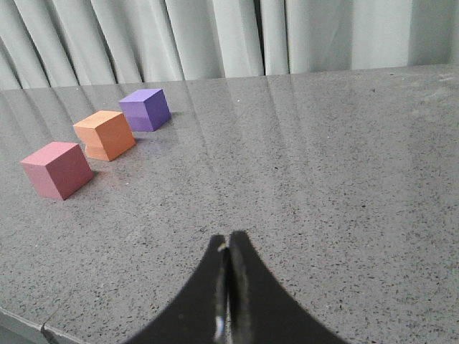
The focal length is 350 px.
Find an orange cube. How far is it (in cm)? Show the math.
Pixel: (105, 134)
Opposite edges: (95, 113), (116, 157)
Size in the image = sqrt((116 - 95)^2 + (157 - 113)^2) = 49 px
Actual size ≈ 8.2 cm
Depth = focal length * actual size / size in the image = 350 * 8.2 / 49 = 58.6 cm
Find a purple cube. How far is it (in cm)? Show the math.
Pixel: (145, 110)
Opposite edges: (137, 90), (157, 129)
Size in the image = sqrt((157 - 137)^2 + (129 - 90)^2) = 44 px
Actual size ≈ 8.5 cm
Depth = focal length * actual size / size in the image = 350 * 8.5 / 44 = 67.6 cm
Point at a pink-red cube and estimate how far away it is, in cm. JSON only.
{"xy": [58, 169], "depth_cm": 48.6}
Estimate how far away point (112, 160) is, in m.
0.576
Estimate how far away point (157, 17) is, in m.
0.821
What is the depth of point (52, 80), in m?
1.105
